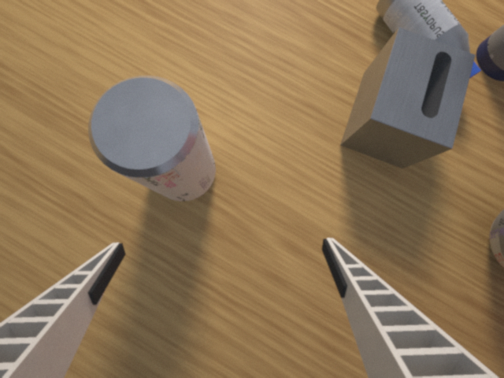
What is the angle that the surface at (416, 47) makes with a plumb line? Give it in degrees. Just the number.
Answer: 90
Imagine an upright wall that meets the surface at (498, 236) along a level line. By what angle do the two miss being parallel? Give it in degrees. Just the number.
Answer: 27
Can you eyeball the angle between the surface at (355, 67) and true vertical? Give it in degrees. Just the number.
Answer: 90
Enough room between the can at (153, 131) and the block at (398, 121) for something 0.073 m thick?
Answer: yes
